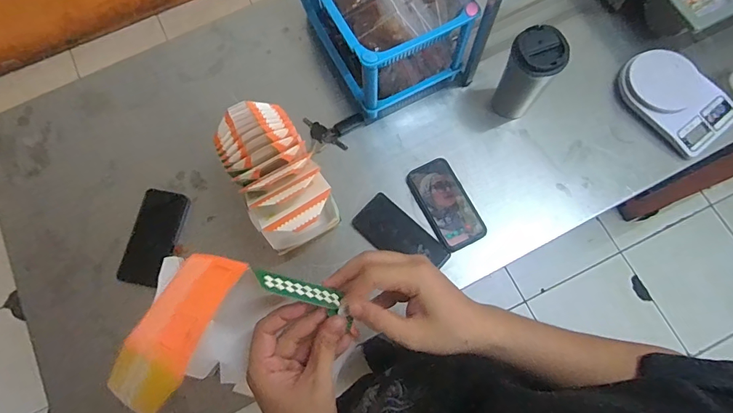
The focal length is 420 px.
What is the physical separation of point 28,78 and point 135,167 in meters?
1.319

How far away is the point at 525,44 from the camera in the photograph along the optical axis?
2.063 ft

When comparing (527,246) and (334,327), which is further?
(527,246)

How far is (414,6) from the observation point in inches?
26.15

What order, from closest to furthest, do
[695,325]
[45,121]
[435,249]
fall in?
1. [435,249]
2. [45,121]
3. [695,325]

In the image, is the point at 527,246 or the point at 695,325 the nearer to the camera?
the point at 527,246

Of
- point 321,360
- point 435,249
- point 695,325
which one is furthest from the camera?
point 695,325

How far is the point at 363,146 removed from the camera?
2.523 feet

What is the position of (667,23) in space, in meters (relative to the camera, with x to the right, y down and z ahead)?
(0.543, -0.331, 0.755)

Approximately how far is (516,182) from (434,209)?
0.523ft

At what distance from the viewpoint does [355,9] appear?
67.3 cm

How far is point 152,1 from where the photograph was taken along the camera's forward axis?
1.677 meters

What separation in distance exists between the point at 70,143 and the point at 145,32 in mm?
1153

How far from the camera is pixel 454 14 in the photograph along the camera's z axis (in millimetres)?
639

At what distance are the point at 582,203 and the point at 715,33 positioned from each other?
420 millimetres

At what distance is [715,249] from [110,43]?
2.317 m

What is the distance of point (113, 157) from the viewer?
0.783 meters

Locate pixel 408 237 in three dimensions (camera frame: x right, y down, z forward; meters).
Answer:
(0.071, 0.053, 0.711)

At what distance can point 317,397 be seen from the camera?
355 mm

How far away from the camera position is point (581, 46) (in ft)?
2.608

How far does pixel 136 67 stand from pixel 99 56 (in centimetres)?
112.8

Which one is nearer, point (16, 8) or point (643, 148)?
point (643, 148)

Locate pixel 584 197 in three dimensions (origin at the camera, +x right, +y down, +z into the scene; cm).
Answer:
(37.3, -1.6, 71.6)
